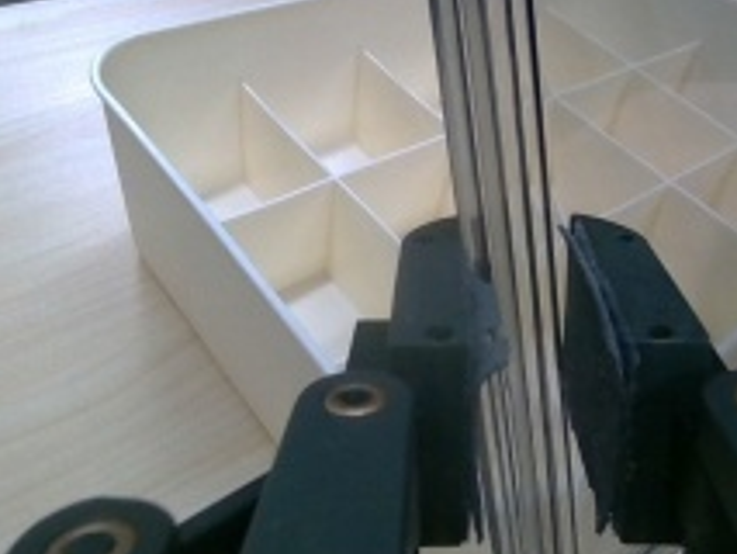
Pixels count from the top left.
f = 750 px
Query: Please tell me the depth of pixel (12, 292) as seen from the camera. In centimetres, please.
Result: about 27.3 cm
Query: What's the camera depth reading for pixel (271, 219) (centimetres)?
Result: about 25.3 cm
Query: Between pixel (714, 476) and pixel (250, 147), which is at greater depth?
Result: pixel (250, 147)
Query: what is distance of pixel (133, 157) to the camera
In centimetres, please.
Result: about 23.6 cm
